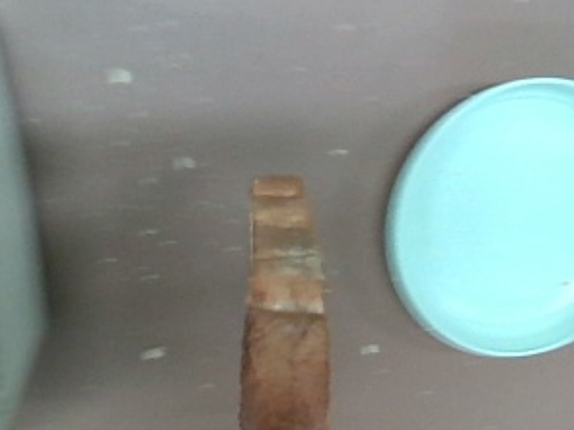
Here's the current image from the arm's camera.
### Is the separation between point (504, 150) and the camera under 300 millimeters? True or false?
False

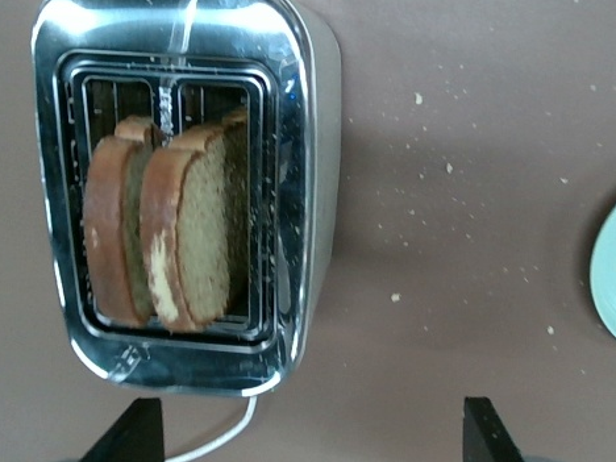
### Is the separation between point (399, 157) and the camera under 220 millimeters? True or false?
False

